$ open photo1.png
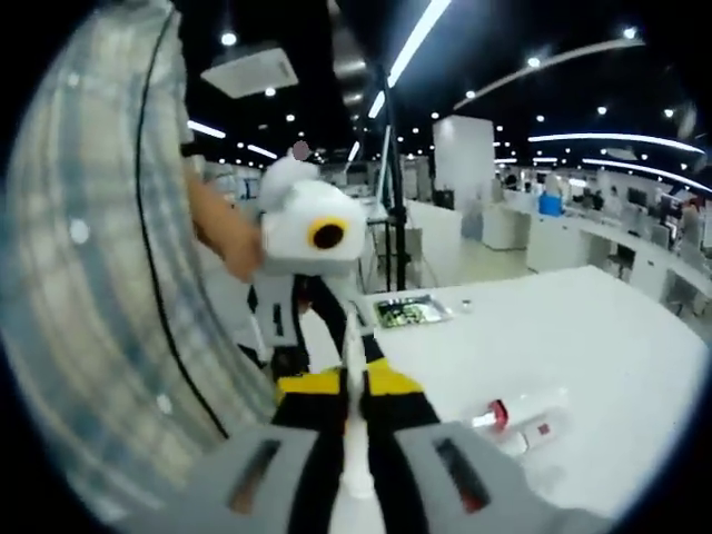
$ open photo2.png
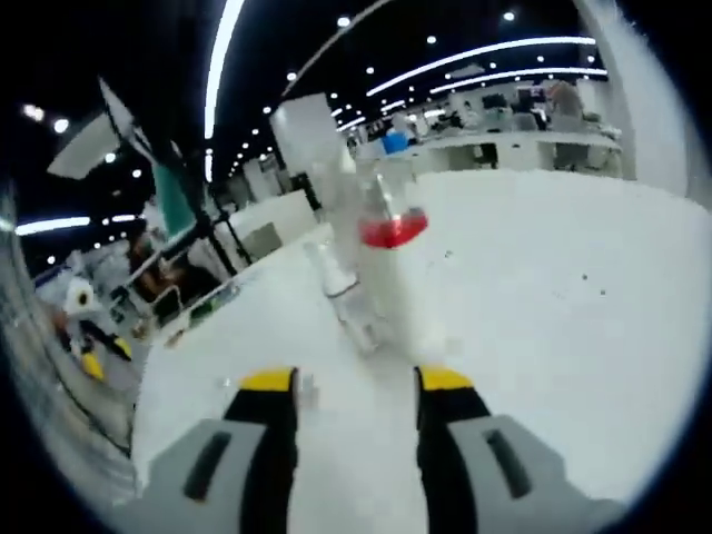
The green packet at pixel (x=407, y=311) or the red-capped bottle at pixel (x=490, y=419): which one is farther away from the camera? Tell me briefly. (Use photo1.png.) Farther: the green packet
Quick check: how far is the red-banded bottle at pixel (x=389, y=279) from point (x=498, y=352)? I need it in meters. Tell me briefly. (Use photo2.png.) ~0.12 meters
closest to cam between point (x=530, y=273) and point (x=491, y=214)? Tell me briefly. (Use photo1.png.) It looks like point (x=530, y=273) is nearer.
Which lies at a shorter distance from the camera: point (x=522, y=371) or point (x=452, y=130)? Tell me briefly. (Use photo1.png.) Should be point (x=522, y=371).
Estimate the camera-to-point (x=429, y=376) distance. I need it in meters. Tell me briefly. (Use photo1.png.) I'd estimate 0.31 meters.
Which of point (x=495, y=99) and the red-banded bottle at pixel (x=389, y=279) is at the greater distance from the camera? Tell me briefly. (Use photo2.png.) Farther: point (x=495, y=99)
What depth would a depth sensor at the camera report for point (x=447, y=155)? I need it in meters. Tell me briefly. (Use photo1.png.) About 4.08 meters.
